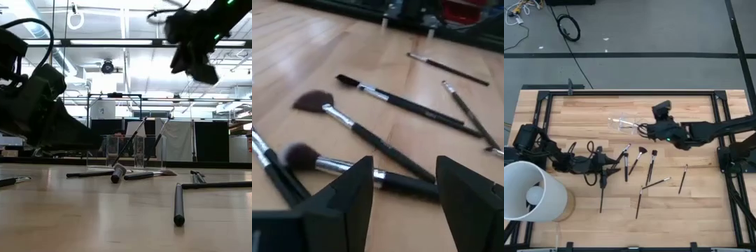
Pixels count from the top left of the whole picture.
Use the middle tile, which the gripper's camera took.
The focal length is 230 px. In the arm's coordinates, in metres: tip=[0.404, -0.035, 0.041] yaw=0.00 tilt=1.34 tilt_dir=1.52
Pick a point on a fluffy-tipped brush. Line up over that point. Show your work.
Fluffy-tipped brush: at (335, 166)
Where the gripper would land: (386, 225)
Gap right in the image ≈ -0.037 m
Gap up in the image ≈ 0.034 m
Image right, in the arm's axes = (cos(yaw), sin(yaw)) = (cos(0.00), sin(0.00)) = (1.000, 0.000)
Image up, in the arm's axes = (-sin(yaw), cos(yaw)) = (0.000, 1.000)
Move = gap right × image right + gap up × image up = -0.037 × (1.000, 0.000) + 0.034 × (0.000, 1.000) = (-0.037, 0.034) m
New position = tip + move = (0.404, -0.035) + (-0.037, 0.034) = (0.367, -0.001) m
Length of the move = √((-0.037)² + 0.034²) = 0.050 m
Already lined up (within 0.02 m)? 0.050 ≥ 0.02, so no
